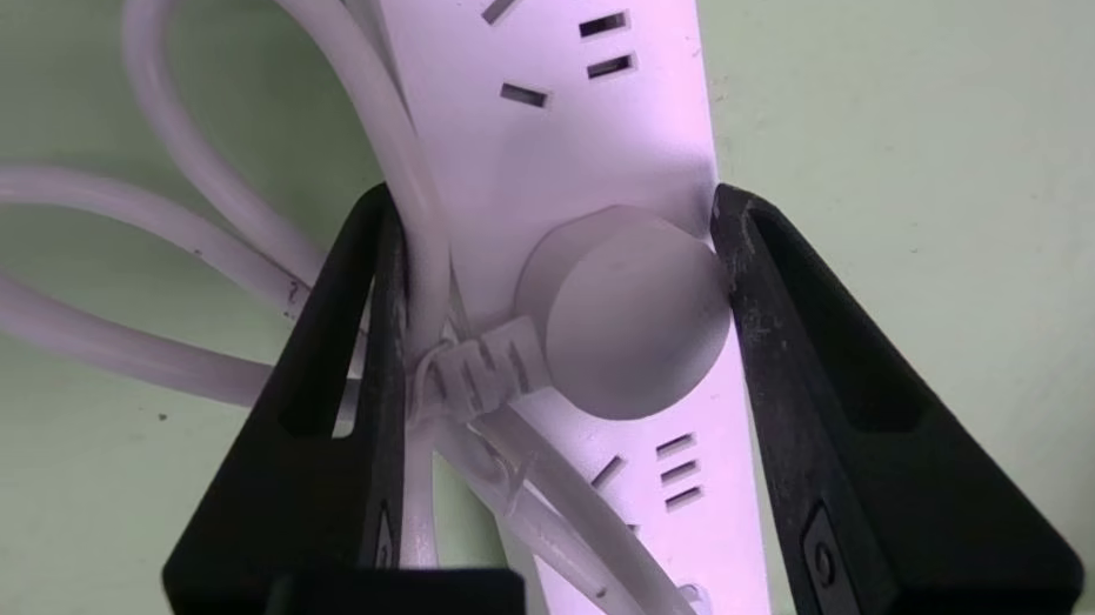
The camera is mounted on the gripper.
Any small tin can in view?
nope

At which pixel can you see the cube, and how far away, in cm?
I'd need a view that shows the cube, and this one doesn't.

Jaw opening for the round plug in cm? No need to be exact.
3 cm

